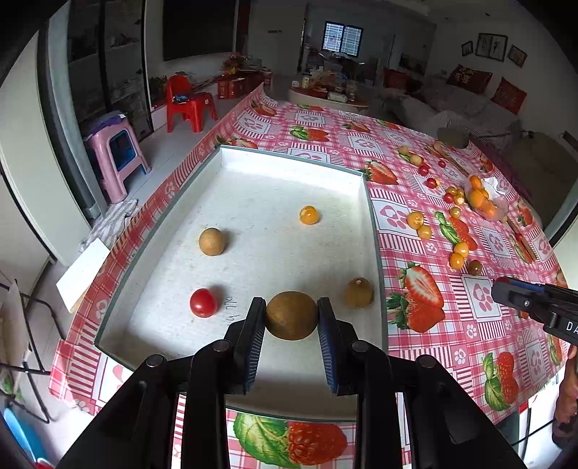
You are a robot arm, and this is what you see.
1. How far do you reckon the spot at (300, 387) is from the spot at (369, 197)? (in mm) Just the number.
219
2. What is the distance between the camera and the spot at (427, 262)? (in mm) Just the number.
242
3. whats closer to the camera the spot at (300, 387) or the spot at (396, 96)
spot at (300, 387)
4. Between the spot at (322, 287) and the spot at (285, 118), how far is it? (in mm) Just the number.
468
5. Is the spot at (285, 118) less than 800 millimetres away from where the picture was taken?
Yes.
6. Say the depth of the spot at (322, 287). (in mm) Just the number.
201
